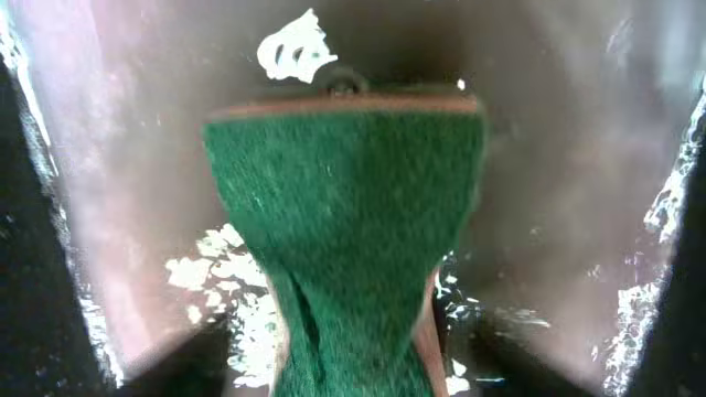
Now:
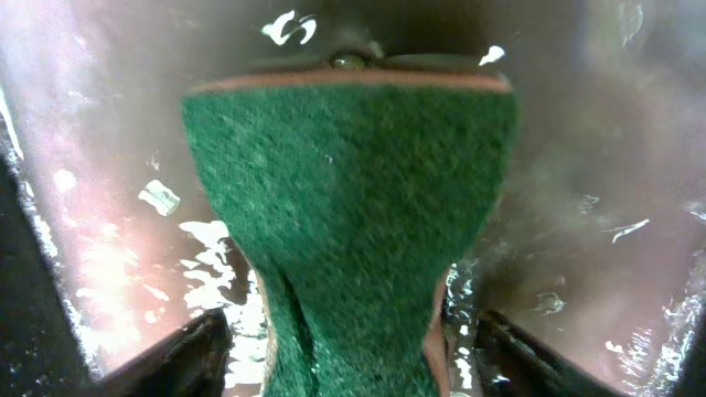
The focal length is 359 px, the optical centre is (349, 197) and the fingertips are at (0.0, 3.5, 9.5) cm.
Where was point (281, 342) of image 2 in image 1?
[293, 335]
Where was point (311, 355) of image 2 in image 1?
[318, 346]
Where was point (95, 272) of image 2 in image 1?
[114, 283]
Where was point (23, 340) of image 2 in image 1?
[48, 345]
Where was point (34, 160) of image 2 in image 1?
[66, 181]
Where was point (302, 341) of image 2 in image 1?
[310, 333]
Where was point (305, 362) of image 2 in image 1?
[312, 352]
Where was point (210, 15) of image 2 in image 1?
[223, 54]
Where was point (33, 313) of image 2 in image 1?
[56, 320]
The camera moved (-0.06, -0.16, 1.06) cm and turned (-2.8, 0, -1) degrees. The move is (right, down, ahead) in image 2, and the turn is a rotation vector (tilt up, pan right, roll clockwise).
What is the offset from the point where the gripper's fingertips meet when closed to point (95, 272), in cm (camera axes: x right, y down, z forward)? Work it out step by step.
Same point in image 1: (114, 283)
Lens distortion: small
Corrected for the turn = (114, 283) rotated by (2.8, 0, 1) degrees = (115, 261)
Disparity in x = 115 - 95 = 20 px
Pixels from centre = 115 - 349 = -234 px
Depth = (focal length · move right - pixels from centre · move ahead) / disparity = (359 · (-0.06) - (-234) · 1.06) / 20 = (-21.54 - (-248.04)) / 20 = 226.5 / 20 = 11.3 cm
Right of the camera = (x - centre x) · depth / focal length = (95 - 349) · 11.3 / 359 = -8.0 cm
Down from the camera = (y - centre y) · depth / focal length = (272 - 197) · 11.3 / 359 = 2.4 cm
Offset = (right, down, depth) - fingertips = (-8.0, 2.4, 11.3) - (0.0, 3.5, 9.5) = (-8.0, -1.1, 1.8) cm
Would the fingertips close on that exact spot? no
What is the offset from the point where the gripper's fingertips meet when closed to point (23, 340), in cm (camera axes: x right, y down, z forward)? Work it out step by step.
Same point in image 1: (48, 345)
Lens distortion: small
Corrected for the turn = (48, 345) rotated by (2.8, 0, 1) degrees = (51, 320)
Disparity in x = 51 - 23 = 28 px
Pixels from centre = 51 - 349 = -298 px
Depth = (focal length · move right - pixels from centre · move ahead) / disparity = (359 · (-0.06) - (-298) · 1.06) / 28 = (-21.54 - (-315.88)) / 28 = 294.34 / 28 = 10.5 cm
Right of the camera = (x - centre x) · depth / focal length = (23 - 349) · 10.5 / 359 = -9.5 cm
Down from the camera = (y - centre y) · depth / focal length = (340 - 197) · 10.5 / 359 = 4.2 cm
Offset = (right, down, depth) - fingertips = (-9.5, 4.2, 10.5) - (0.0, 3.5, 9.5) = (-9.5, 0.7, 1.0) cm
Would the fingertips close on that exact spot? no
